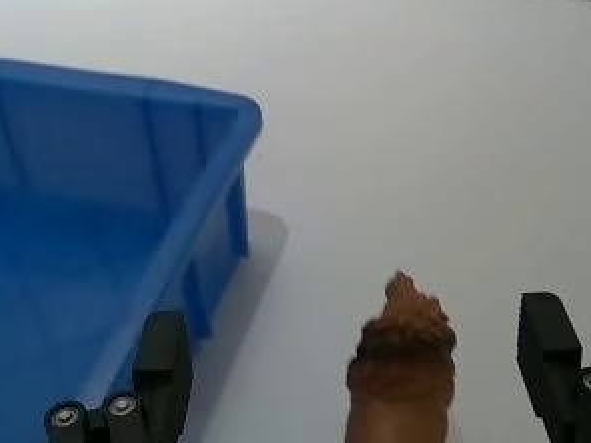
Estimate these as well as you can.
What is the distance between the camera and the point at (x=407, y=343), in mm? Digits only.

247

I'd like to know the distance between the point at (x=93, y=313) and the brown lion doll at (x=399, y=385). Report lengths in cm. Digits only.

14.7

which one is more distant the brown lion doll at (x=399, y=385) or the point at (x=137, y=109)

point at (x=137, y=109)

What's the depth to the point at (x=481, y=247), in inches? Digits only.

14.3

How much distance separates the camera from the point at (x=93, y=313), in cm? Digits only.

33.7

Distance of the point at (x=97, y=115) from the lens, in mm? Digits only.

347

